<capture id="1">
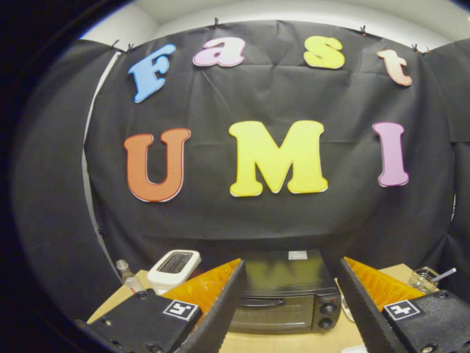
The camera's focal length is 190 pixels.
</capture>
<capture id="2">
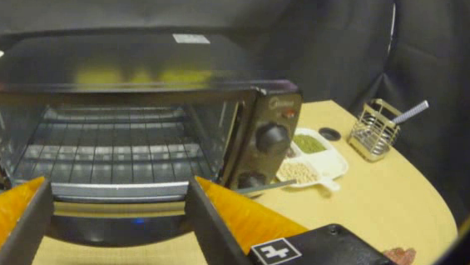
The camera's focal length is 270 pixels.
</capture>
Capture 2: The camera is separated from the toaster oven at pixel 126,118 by 0.41 m.
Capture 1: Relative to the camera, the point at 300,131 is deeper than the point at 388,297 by 0.58 m.
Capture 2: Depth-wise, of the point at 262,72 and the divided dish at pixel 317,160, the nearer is the point at 262,72.
